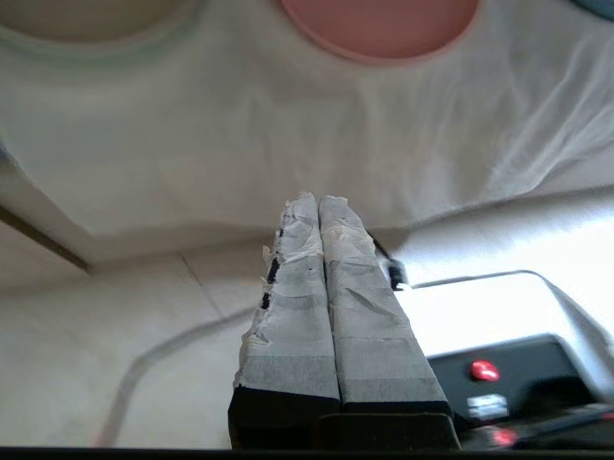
- what depth is point x=240, y=75 at
- approximately 36.7 cm
- Depth-wise, how much farther is point x=568, y=375 than point x=2, y=65?
- approximately 28.1 cm
- How far back from the lens is point x=372, y=115?
- approximately 41.0 cm
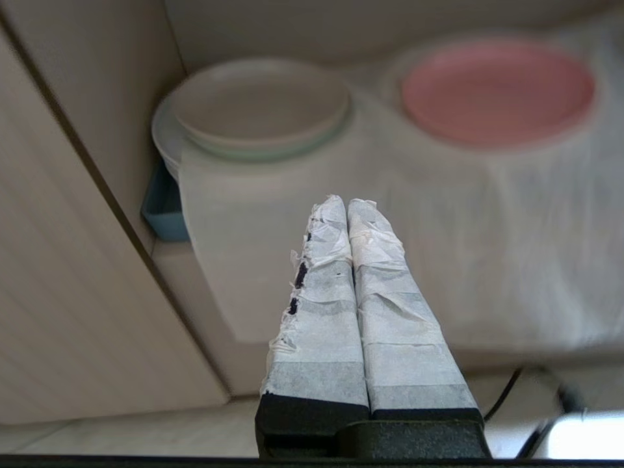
- what depth is point x=62, y=361 at
- approximately 56.6 cm
- Depth-wise, how much farther is point x=506, y=400 than point x=83, y=273?
- approximately 27.0 cm
- How far back from the lens is point x=426, y=23?
- approximately 62.0 cm
